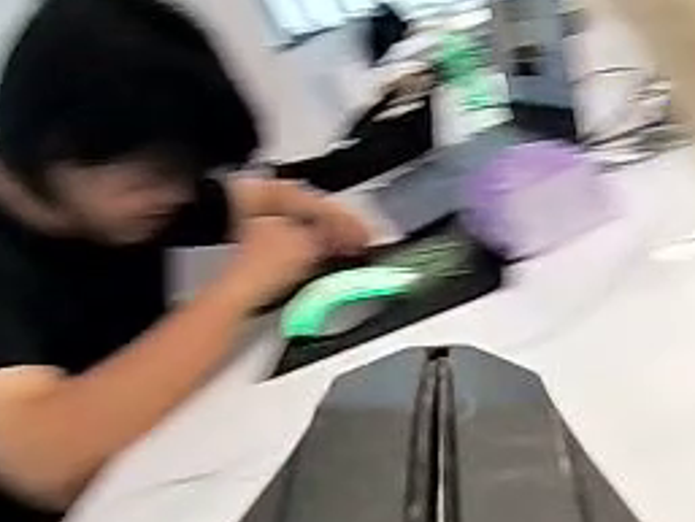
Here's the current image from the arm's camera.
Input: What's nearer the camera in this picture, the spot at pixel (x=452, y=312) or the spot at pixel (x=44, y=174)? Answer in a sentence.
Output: From the camera's viewpoint, the closer of the spot at pixel (x=452, y=312) and the spot at pixel (x=44, y=174) is the spot at pixel (x=452, y=312).
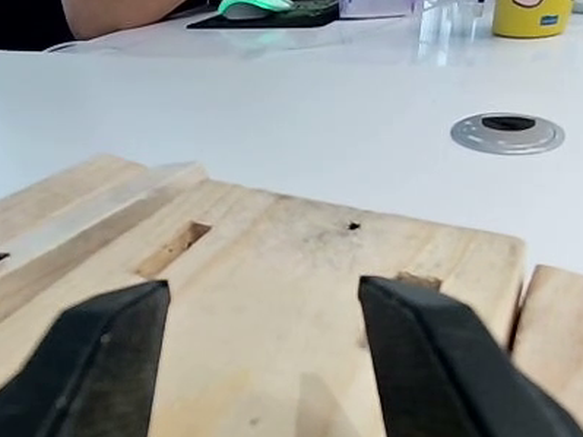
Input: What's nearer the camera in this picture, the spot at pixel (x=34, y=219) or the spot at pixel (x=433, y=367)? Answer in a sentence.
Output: From the camera's viewpoint, the closer of the spot at pixel (x=34, y=219) and the spot at pixel (x=433, y=367) is the spot at pixel (x=433, y=367).
